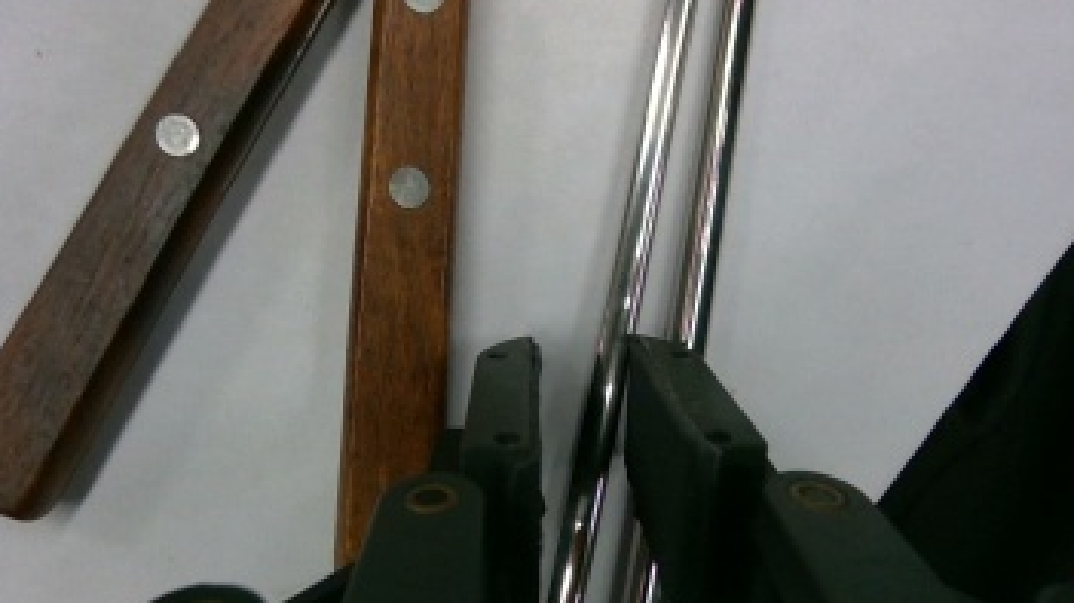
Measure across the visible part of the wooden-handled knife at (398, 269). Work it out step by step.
Physical size ≈ 1.3 cm
Endpoints: (356, 267), (447, 273)
Size in pixels = √((447 − 356)² + (273 − 267)²) = 91 px
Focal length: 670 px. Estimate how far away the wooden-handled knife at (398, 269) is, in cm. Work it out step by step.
Depth = focal length × physical size ÷ size in pixels = 670 × 1.3 ÷ 91 = 9.6 cm
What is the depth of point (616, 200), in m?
0.111
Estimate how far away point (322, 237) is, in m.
0.106
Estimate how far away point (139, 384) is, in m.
0.105
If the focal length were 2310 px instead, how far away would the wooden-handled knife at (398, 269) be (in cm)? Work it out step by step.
Depth = focal length × physical size ÷ size in pixels = 2310 × 1.3 ÷ 91 = 33.0 cm
